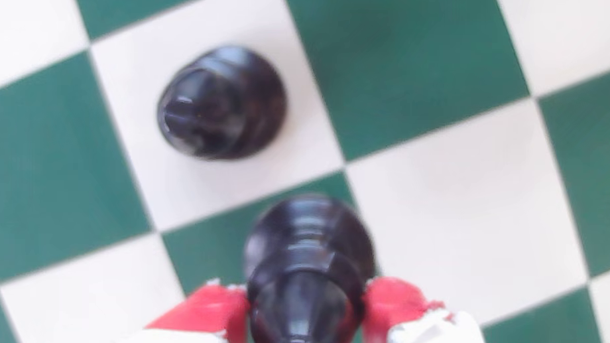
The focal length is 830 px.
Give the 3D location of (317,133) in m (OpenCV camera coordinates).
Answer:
(0.002, -0.007, 0.149)

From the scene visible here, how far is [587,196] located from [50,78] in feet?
0.344

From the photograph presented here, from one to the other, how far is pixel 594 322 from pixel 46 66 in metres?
0.118

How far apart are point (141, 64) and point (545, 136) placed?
0.076 meters

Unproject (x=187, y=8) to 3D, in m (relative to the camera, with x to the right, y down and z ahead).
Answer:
(-0.022, -0.030, 0.148)

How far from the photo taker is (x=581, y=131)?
146mm

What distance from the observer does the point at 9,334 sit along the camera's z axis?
0.517 feet

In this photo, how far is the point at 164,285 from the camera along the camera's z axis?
0.505ft

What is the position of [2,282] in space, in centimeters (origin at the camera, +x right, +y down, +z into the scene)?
(-6.1, 2.3, 15.6)

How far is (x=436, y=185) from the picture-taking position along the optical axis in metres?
0.149

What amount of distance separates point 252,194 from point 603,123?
67 millimetres

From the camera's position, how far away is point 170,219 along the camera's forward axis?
0.152m

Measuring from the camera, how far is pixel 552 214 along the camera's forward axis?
14.8cm

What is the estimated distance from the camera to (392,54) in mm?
146

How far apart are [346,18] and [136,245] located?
58 mm

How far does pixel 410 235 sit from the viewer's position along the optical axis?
15.0cm

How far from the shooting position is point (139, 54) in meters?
0.149

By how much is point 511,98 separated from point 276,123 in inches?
1.69
